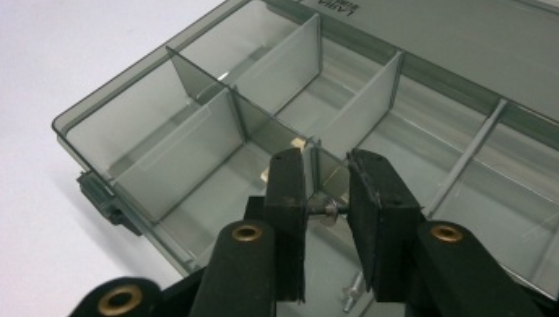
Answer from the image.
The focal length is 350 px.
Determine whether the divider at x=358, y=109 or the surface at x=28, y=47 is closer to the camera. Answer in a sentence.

The divider at x=358, y=109 sits closer.

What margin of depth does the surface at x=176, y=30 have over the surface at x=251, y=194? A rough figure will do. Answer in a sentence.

The surface at x=176, y=30 is 8 centimetres farther back.

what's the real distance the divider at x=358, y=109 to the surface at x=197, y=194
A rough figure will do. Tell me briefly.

approx 9 centimetres

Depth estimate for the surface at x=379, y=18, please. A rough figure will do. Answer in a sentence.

It's about 23 centimetres away.

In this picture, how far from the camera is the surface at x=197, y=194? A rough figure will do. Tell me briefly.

18 centimetres, roughly.

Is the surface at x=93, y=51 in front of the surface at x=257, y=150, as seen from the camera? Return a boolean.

False

